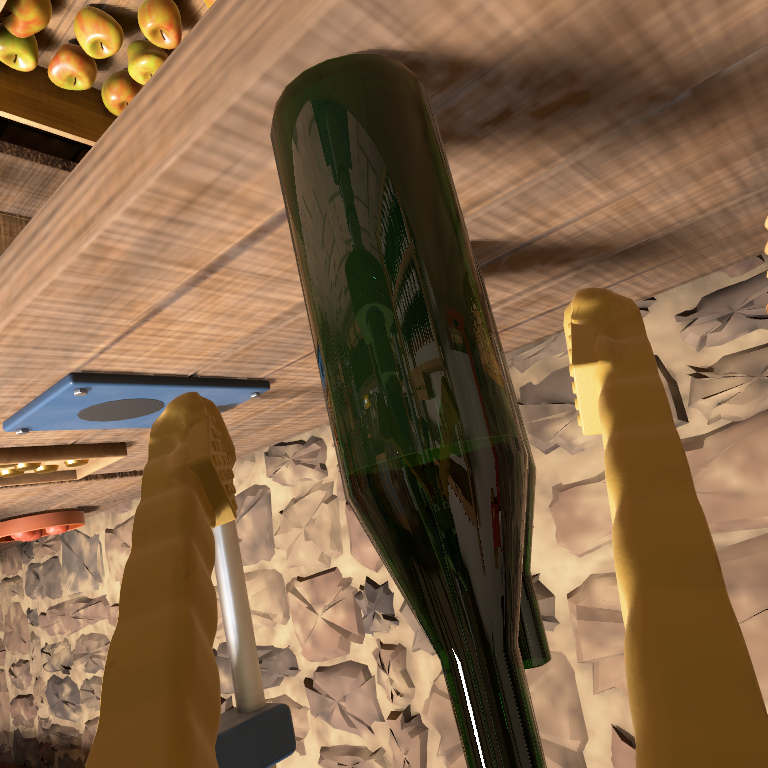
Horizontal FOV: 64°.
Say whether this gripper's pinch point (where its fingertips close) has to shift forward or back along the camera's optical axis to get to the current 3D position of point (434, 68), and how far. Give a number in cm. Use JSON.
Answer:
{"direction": "forward", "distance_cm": 9.2}

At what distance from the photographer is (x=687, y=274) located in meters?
0.657

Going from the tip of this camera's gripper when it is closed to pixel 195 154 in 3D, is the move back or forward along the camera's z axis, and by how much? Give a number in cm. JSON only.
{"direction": "forward", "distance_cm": 11.1}

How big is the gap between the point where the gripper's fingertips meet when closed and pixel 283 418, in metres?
0.762

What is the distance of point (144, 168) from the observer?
0.975 feet

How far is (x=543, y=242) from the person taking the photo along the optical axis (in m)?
0.481

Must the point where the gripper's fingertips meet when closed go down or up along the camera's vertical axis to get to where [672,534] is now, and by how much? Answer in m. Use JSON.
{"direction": "down", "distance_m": 0.021}

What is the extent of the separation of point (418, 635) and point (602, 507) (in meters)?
0.357

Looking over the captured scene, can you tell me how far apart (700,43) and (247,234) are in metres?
0.254

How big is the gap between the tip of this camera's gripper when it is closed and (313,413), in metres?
0.767

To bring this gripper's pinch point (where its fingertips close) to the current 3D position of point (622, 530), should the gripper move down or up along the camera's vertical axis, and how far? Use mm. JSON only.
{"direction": "down", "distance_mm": 21}

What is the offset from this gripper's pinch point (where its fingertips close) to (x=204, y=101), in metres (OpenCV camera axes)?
(-0.080, -0.122, 0.093)

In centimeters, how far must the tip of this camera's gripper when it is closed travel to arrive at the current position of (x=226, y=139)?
17.0

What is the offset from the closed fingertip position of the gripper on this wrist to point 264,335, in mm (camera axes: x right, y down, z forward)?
(-109, -43, 375)

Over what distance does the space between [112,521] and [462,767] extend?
41.84 inches

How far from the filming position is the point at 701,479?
67.5 centimetres

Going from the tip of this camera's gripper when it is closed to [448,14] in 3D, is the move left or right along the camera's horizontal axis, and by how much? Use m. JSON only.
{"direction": "right", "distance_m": 0.023}

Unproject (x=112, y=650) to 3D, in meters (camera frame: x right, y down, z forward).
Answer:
(-0.039, 0.039, 0.089)

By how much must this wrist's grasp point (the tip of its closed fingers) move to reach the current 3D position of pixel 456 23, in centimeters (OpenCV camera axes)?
(2.6, -14.2, 7.0)

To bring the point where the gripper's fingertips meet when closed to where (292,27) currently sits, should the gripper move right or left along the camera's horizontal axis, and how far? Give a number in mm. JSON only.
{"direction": "left", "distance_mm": 37}
